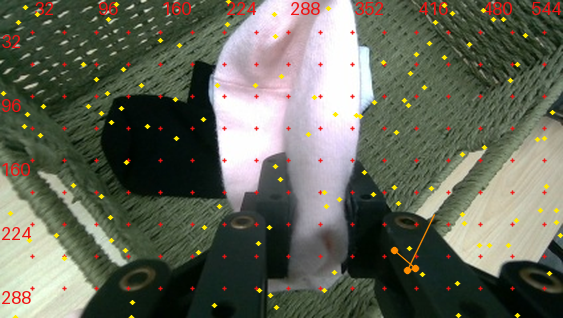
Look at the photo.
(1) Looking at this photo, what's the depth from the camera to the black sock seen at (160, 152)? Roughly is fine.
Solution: Somewhere near 23 centimetres.
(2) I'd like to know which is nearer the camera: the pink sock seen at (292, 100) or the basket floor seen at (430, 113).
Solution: The pink sock.
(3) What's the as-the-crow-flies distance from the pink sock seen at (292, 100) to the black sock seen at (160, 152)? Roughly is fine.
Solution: 16 centimetres or so.
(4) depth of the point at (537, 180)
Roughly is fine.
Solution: It's 32 centimetres away.
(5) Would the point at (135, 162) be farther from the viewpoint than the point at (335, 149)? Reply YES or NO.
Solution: YES.
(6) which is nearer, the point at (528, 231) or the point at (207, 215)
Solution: Going with the point at (207, 215).
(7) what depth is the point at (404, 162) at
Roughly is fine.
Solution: 29 centimetres from the camera.
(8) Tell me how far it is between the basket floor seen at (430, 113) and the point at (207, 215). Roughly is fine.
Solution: It comes to 25 centimetres.
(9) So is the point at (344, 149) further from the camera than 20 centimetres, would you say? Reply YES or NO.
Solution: NO.
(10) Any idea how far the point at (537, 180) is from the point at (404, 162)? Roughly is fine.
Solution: Close to 17 centimetres.
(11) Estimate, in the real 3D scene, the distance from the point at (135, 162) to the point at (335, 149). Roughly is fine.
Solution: The distance is about 19 centimetres.
